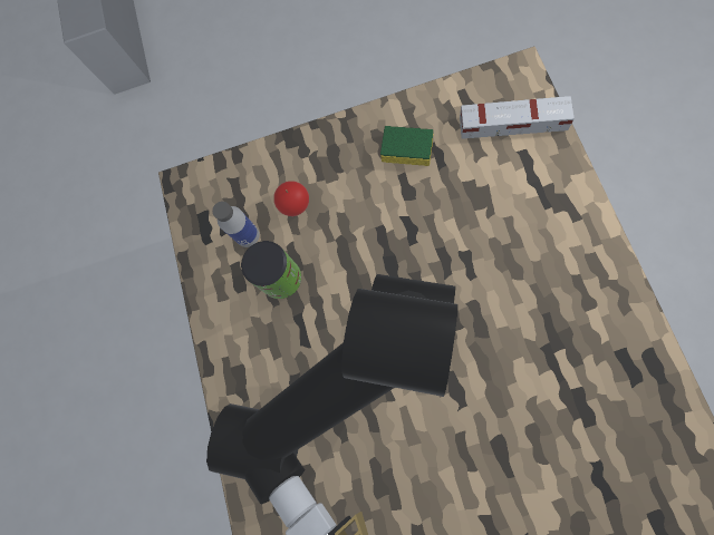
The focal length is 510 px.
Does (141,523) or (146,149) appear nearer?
(141,523)

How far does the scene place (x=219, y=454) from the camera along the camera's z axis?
2.266 feet

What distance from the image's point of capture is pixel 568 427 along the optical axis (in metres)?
0.782

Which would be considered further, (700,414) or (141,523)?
(141,523)

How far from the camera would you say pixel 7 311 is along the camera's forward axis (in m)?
1.662

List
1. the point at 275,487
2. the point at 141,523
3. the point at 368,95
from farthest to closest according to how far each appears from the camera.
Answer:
the point at 368,95 → the point at 141,523 → the point at 275,487

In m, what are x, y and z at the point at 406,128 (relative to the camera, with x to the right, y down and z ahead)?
(0.089, -0.249, 0.909)

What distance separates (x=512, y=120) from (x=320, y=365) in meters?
0.565

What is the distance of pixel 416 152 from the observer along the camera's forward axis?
2.936 ft

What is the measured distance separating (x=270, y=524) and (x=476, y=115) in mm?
762

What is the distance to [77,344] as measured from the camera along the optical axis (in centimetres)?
160.3

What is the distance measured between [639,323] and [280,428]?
585 mm

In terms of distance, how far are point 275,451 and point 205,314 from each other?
1.072ft

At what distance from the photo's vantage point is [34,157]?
1805mm

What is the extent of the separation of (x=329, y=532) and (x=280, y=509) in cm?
7.1

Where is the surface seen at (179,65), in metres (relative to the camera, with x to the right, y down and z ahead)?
(-0.644, -0.733, 1.834)

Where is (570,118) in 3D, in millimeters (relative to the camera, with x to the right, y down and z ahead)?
(366, -255, 869)

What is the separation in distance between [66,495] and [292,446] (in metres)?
1.222

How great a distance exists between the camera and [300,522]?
671 millimetres

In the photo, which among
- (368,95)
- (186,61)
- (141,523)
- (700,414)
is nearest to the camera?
(700,414)

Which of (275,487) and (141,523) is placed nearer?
(275,487)

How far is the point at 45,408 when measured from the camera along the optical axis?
61.50 inches

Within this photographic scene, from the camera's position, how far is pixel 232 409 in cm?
72.7
